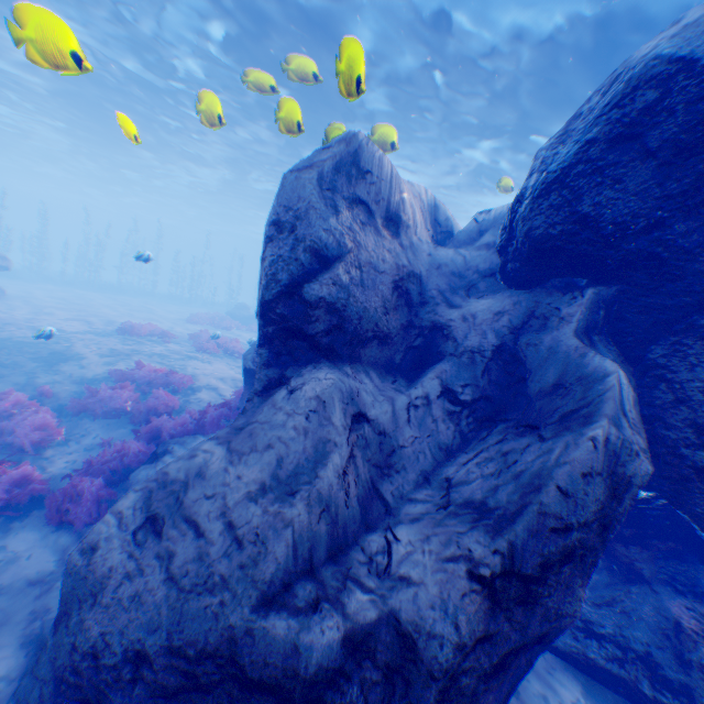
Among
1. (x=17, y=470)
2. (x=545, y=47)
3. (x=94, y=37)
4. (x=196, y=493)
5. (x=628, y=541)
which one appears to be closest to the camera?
(x=196, y=493)

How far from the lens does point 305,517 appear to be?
154 inches

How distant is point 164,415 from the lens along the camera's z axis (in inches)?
381

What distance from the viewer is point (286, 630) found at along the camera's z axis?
3.43 m

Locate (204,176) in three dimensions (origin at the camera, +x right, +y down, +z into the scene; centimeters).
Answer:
(-1407, -1668, 3347)

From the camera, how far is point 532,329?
536cm

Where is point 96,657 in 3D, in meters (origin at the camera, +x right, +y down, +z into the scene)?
(-2.71, 3.24, 3.73)

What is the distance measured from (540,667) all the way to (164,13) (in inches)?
825

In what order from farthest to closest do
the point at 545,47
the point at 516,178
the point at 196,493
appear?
the point at 516,178 → the point at 545,47 → the point at 196,493

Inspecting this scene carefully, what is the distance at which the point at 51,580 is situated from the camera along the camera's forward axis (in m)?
5.55

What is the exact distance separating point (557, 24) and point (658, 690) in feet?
49.3

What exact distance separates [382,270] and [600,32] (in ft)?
36.7

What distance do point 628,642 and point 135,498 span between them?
23.1ft

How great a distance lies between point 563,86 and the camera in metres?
12.5

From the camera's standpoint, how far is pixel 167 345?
671 inches

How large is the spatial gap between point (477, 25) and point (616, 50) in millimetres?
4223

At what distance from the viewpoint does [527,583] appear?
362 centimetres

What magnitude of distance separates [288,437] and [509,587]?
2911 millimetres

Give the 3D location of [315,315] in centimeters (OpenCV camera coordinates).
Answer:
(-54, -54, 517)

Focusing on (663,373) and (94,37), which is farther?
(94,37)

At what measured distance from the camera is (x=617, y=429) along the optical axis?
379 cm

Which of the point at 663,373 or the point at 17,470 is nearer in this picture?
the point at 663,373

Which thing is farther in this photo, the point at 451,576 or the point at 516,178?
the point at 516,178
